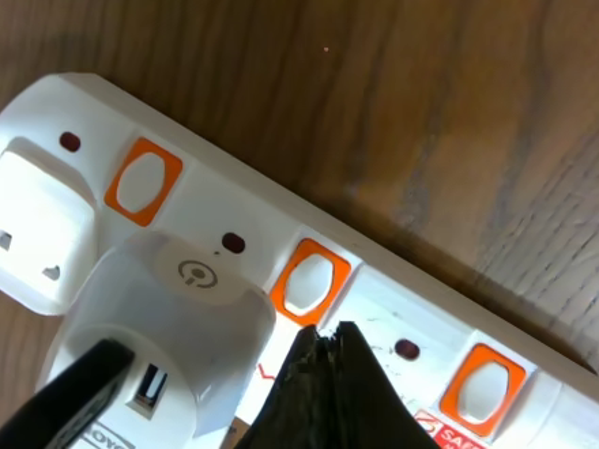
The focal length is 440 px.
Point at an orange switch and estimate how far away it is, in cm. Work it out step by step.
Pixel: (150, 169)
Opposite edges: (124, 215), (162, 149)
Size in pixels = √((162 - 124)² + (215 - 149)²) = 76 px
Actual size ≈ 2.1 cm
Depth = focal length × actual size / size in pixels = 440 × 2.1 / 76 = 12.2 cm
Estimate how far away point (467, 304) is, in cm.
13.0
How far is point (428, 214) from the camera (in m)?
0.13
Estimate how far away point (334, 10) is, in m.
0.12
